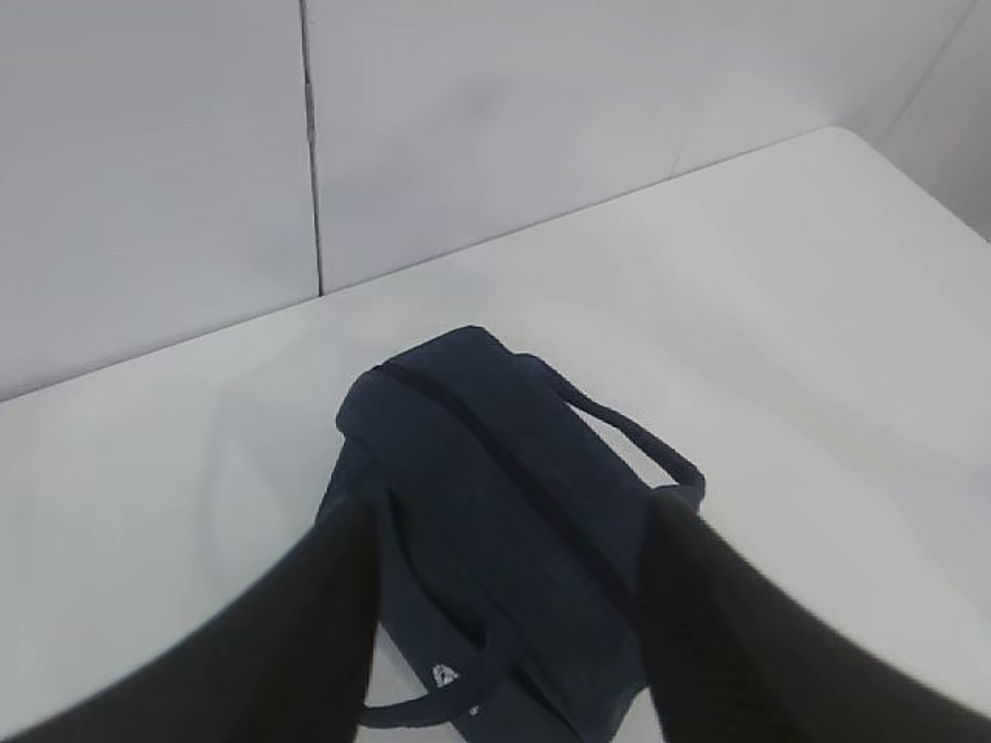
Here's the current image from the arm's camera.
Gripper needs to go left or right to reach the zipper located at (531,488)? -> right
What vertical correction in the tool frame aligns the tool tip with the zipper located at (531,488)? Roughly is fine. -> 0.13 m down
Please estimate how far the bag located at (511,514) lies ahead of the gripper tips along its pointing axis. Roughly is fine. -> approximately 0.21 m
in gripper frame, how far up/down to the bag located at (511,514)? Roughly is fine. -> 0.13 m down
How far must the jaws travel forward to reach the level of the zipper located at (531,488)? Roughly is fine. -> approximately 0.22 m
